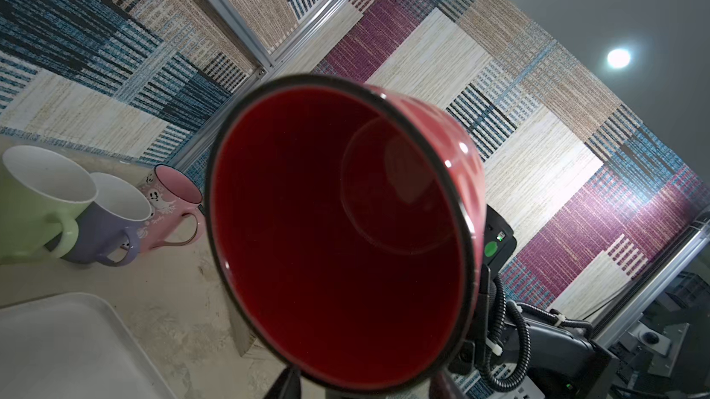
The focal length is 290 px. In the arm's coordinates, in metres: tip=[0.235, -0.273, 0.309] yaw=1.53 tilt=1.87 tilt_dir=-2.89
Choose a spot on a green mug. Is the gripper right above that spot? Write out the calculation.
Green mug: at (36, 206)
Going straight down, the gripper lands at: (338, 384)
Error right in the image ≈ -0.272 m
Error up in the image ≈ 0.209 m
Image right, in the arm's axes = (cos(yaw), sin(yaw)) = (cos(1.53), sin(1.53)) = (0.041, 0.999)
Image up, in the arm's axes = (-sin(yaw), cos(yaw)) = (-0.999, 0.041)
Move = error right × image right + error up × image up = -0.272 × (0.041, 0.999) + 0.209 × (-0.999, 0.041) = (-0.220, -0.263) m
Target = tip + move = (0.235, -0.273) + (-0.220, -0.263) = (0.015, -0.536) m
Length of the move = √((-0.220)² + (-0.263)²) = 0.343 m
Lined up (within 0.02 m)? 0.343 ≥ 0.02, so no
